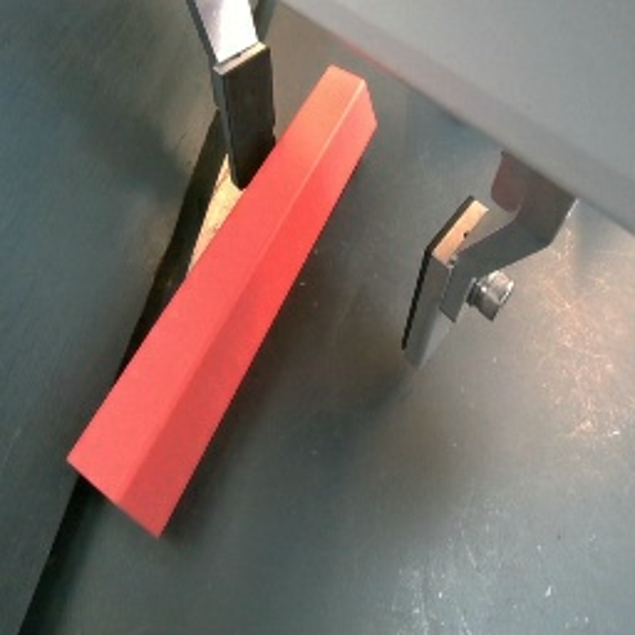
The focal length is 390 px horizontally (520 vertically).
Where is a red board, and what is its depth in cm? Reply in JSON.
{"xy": [142, 447], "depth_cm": 10.0}
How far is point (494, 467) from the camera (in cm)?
13.0
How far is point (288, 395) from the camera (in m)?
0.14
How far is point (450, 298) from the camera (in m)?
0.12
